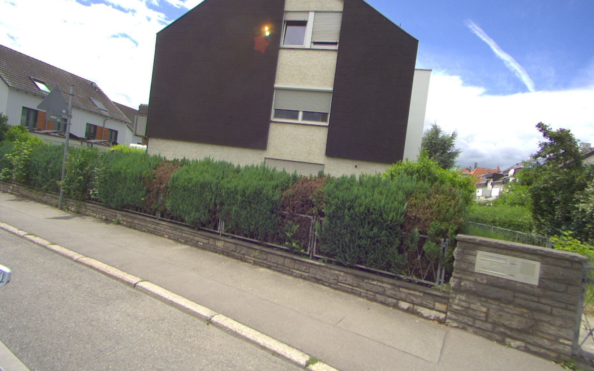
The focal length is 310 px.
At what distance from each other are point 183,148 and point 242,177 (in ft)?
25.3

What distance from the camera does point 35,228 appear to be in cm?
644

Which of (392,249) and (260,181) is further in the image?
(260,181)

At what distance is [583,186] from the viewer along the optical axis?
10800 mm

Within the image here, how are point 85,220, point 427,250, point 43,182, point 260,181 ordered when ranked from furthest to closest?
point 43,182, point 85,220, point 260,181, point 427,250

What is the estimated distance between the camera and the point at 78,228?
22.4 feet

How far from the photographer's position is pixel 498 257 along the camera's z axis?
3.67 metres

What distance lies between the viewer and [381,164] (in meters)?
11.0

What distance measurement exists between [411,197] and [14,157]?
45.1 feet

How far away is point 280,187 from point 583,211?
1128 centimetres

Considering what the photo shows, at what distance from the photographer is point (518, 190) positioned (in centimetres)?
2624

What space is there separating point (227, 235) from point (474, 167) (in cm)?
6645

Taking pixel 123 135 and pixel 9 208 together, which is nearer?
pixel 9 208

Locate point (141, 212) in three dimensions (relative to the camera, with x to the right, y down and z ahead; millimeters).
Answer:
(-3985, 464, 7778)

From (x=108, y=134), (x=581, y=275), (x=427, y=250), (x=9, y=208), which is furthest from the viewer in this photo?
(x=108, y=134)

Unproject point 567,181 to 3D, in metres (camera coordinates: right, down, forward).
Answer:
(9.74, -0.44, 11.05)

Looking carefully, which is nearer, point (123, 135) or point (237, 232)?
point (237, 232)

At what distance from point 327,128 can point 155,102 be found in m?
7.37

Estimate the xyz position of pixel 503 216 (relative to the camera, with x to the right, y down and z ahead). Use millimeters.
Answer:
(10879, 1158, 16208)

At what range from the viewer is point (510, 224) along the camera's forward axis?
50.7ft

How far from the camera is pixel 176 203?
6.70 m

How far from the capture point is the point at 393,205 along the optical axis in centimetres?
452

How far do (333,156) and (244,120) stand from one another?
12.4 ft
